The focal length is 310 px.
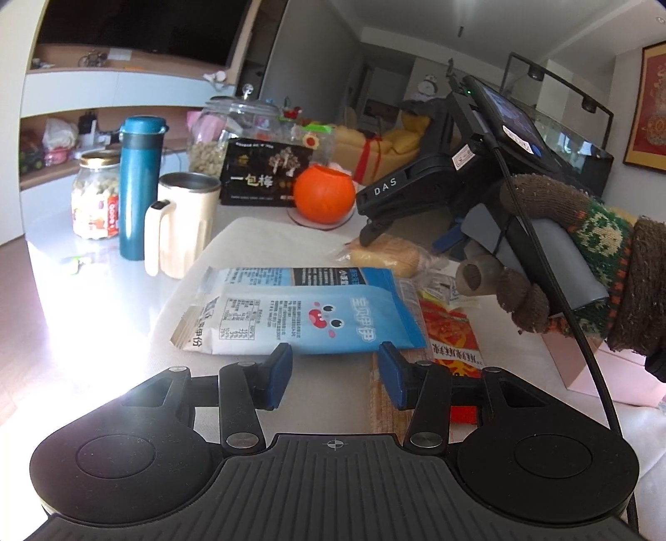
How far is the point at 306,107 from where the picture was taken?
12.807 feet

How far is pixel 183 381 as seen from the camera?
0.259 feet

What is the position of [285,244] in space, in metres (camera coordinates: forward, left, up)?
(0.323, 0.050, 0.031)

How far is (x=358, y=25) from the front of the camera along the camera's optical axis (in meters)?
3.97

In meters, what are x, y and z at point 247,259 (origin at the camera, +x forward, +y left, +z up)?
(0.278, 0.079, 0.013)

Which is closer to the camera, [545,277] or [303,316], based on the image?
[545,277]

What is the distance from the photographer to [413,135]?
6.217ft

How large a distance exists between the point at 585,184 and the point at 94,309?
2618 mm

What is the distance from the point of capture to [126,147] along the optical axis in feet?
1.09

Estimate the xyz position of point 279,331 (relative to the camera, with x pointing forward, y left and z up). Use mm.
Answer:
(169, 30, -31)

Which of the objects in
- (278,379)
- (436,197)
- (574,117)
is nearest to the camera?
(278,379)

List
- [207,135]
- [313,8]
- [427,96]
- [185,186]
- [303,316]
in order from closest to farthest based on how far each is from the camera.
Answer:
[303,316]
[185,186]
[207,135]
[313,8]
[427,96]

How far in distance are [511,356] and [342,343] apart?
7.28 inches

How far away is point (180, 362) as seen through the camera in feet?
0.51

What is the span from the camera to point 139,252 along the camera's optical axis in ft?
1.32

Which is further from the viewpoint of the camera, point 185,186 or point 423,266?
point 185,186

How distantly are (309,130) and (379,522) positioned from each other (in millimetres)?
831

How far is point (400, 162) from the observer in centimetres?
188.4

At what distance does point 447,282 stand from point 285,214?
0.52 m

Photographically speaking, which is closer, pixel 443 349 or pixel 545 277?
pixel 545 277

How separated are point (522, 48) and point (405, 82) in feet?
8.71

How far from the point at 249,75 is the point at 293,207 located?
2212 mm

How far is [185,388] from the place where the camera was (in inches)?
3.00
